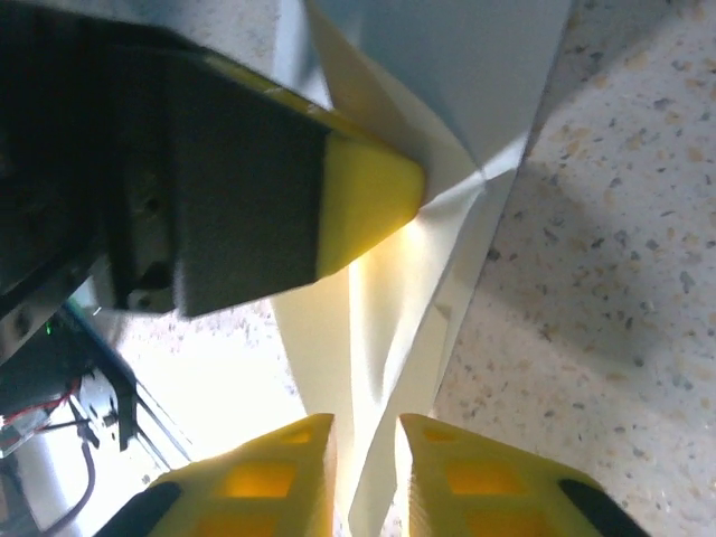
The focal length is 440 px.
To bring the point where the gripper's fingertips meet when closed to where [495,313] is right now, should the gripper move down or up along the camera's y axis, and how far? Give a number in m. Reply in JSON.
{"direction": "up", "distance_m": 0.023}

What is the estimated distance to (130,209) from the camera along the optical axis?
92mm

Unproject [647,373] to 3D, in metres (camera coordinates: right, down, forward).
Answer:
(0.066, 0.023, 0.099)

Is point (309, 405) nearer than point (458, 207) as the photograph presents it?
No

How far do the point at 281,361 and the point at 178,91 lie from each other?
130 mm

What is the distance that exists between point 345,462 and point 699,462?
0.389 feet

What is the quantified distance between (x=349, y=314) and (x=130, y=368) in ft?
0.734

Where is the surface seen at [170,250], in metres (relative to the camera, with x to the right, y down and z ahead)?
(-0.043, -0.005, 0.098)

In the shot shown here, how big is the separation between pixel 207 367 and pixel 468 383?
0.152m

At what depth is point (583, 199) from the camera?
9.9 centimetres

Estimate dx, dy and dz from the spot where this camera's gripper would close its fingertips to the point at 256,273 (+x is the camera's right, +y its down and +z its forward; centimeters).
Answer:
(-2.5, -3.4, 0.7)

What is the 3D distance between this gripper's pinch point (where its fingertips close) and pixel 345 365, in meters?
0.070

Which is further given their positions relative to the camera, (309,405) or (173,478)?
(309,405)

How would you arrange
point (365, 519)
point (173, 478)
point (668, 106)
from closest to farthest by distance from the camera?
1. point (173, 478)
2. point (668, 106)
3. point (365, 519)

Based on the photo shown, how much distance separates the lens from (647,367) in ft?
0.324

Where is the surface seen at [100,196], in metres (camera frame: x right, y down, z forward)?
(-0.055, -0.016, 0.093)

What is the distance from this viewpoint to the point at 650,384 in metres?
0.099

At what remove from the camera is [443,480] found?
0.219ft

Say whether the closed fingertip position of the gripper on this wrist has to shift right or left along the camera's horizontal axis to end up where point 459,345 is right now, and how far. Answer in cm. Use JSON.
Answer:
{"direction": "right", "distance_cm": 2.8}

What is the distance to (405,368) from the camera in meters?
0.144

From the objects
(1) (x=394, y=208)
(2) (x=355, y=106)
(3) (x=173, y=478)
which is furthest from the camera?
(2) (x=355, y=106)

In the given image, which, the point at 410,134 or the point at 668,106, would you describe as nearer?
the point at 668,106

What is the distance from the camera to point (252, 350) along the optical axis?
0.655 feet

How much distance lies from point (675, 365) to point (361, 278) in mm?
88

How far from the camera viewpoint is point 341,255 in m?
0.104

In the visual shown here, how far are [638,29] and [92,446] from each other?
482 mm

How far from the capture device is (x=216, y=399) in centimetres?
23.3
